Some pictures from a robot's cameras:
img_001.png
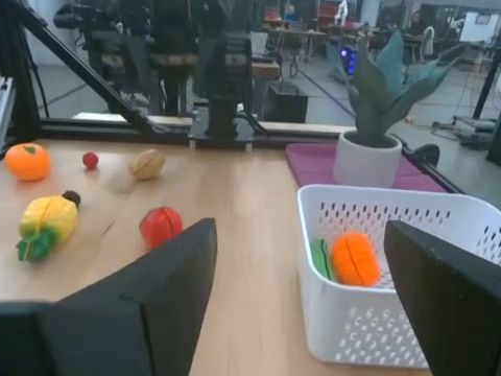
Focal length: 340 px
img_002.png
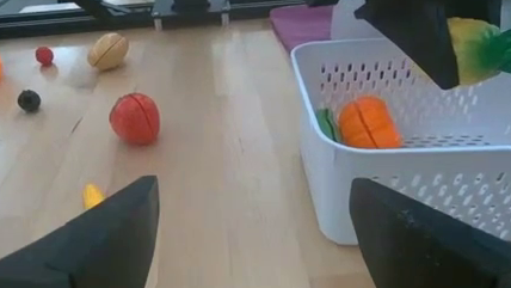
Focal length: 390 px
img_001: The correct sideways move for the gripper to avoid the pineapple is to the right.
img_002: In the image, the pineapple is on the right.
